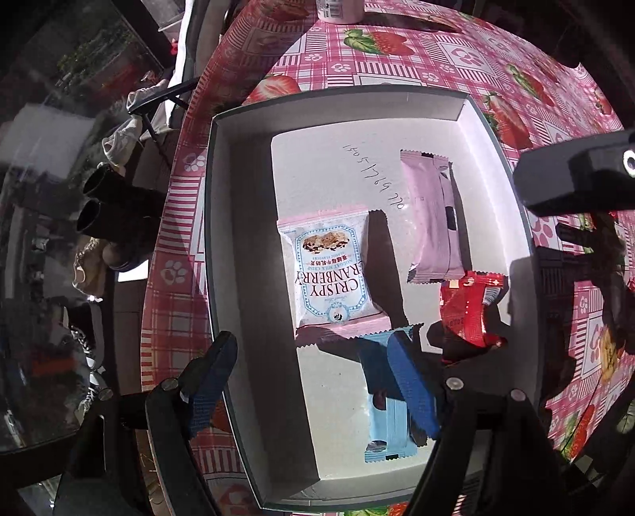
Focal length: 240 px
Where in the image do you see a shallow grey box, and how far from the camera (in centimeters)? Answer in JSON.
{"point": [216, 237], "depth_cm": 13}
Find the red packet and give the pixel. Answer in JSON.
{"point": [468, 310]}
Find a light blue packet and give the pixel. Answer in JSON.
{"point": [387, 413]}
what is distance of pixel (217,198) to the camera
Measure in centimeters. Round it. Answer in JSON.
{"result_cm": 14}
